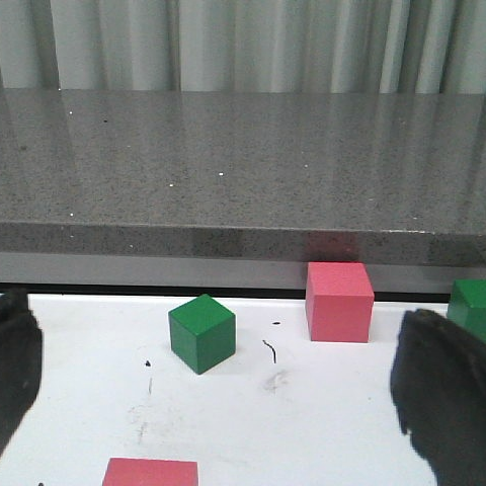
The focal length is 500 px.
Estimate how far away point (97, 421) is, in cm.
43.3
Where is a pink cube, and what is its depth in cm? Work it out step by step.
Position in the image: (340, 298)
Edge pixels: (340, 262), (340, 341)
Size in the image = 341 - 262 = 79 px
Actual size ≈ 8.2 cm
Depth = focal length × actual size / size in the image = 500 × 8.2 / 79 = 51.9 cm
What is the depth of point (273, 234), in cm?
54.6
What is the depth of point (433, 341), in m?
0.087
